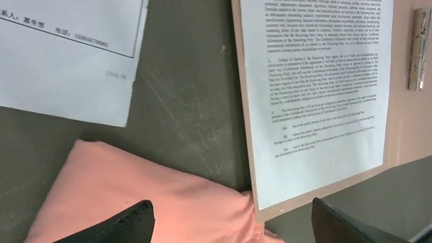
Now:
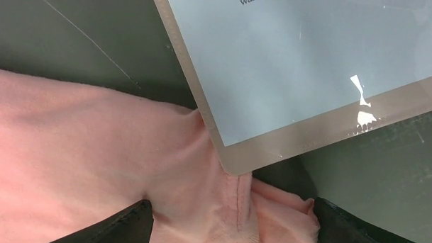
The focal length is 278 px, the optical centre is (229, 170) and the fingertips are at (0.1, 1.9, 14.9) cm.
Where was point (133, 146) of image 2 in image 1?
[219, 209]
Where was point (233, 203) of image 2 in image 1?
[256, 236]
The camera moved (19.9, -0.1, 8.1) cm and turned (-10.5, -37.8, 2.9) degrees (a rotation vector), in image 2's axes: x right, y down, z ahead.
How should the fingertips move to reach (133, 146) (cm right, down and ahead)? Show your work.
Same point in image 1: (219, 209)
Lens distortion: small
Without the rotation = (219, 209) rotated by (10.5, 37.8, -2.9) degrees = (430, 154)
Disparity in x = 430 - 133 = 297 px
Pixels from centre = 430 - 229 = 201 px
Depth = (focal length × move right - pixels from centre × move ahead) / disparity = (278 × 19.9 - 201 × 8.1) / 297 = (5532.2 - 1628.1) / 297 = 3904.1 / 297 = 13.1 cm
Right of the camera = (x - centre x) × depth / focal length = (133 - 229) × 13.1 / 278 = -4.5 cm
Down from the camera = (y - centre y) × depth / focal length = (146 - 170) × 13.1 / 278 = -1.1 cm
Offset = (right, down, depth) - fingertips = (-4.5, -1.1, 13.1) - (0.1, 1.9, 14.9) = (-4.6, -3.0, -1.8) cm
Is that point where the fingertips would close? no
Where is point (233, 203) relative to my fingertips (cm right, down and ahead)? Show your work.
Same point in image 1: (256, 236)
Lens distortion: small
Without the rotation = (256, 236) rotated by (10.5, 37.8, -2.9) degrees = (490, 188)
Disparity in x = 490 - 233 = 257 px
Pixels from centre = 490 - 229 = 261 px
Depth = (focal length × move right - pixels from centre × move ahead) / disparity = (278 × 19.9 - 261 × 8.1) / 257 = (5532.2 - 2114.1) / 257 = 3418.1 / 257 = 13.3 cm
Right of the camera = (x - centre x) × depth / focal length = (233 - 229) × 13.3 / 278 = 0.2 cm
Down from the camera = (y - centre y) × depth / focal length = (203 - 170) × 13.3 / 278 = 1.6 cm
Offset = (right, down, depth) - fingertips = (0.2, 1.6, 13.3) - (0.1, 1.9, 14.9) = (0.1, -0.3, -1.6) cm
Is that point where the fingertips would close? maybe
